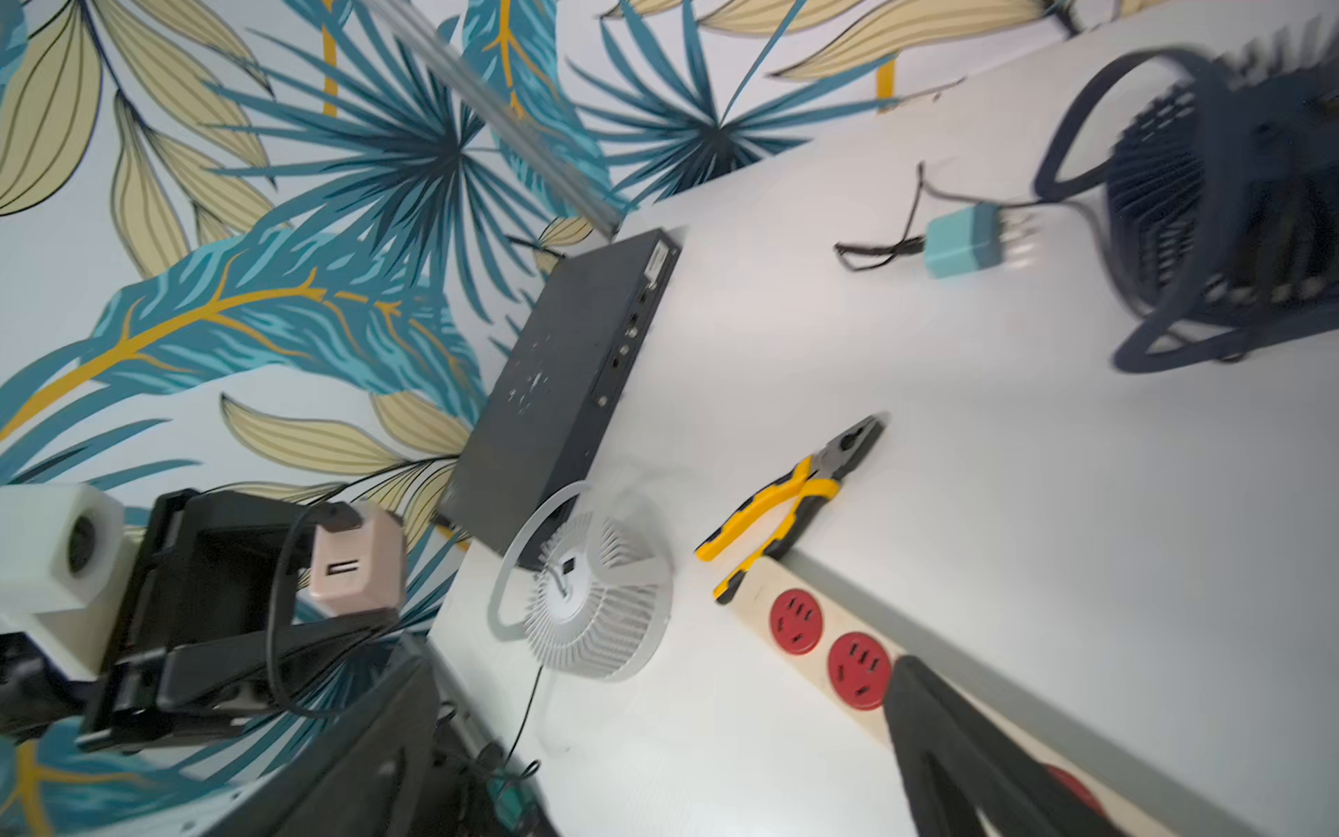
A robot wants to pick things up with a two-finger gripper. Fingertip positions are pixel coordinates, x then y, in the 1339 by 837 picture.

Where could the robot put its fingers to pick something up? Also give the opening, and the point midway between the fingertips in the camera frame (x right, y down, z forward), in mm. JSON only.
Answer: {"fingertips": [[799, 688], [847, 589]], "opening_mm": 67, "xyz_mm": [107, 137, 306]}

